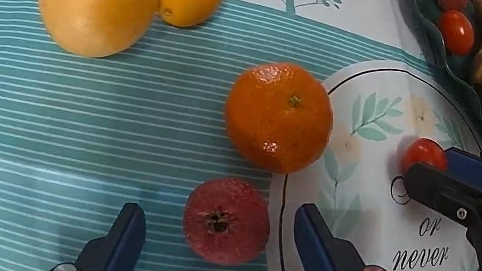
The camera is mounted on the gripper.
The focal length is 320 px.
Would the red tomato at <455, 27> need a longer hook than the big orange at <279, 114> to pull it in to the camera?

Yes

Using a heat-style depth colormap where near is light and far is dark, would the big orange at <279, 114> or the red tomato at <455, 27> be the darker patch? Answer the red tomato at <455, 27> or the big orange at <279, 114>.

The red tomato

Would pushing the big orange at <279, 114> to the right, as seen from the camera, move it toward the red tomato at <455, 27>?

Yes

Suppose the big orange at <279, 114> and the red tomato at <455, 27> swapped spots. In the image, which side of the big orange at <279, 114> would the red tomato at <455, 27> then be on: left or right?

Left

